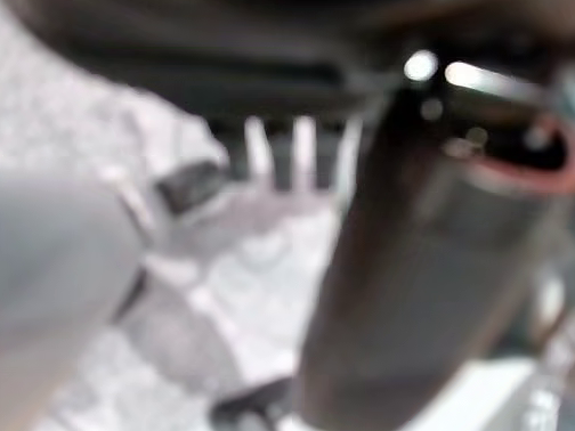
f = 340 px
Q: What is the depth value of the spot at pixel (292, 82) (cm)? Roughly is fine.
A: 6 cm
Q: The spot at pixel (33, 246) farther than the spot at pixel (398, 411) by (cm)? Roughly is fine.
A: 3 cm
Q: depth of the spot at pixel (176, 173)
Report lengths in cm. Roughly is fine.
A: 48 cm
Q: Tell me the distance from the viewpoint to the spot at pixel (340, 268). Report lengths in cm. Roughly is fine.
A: 7 cm
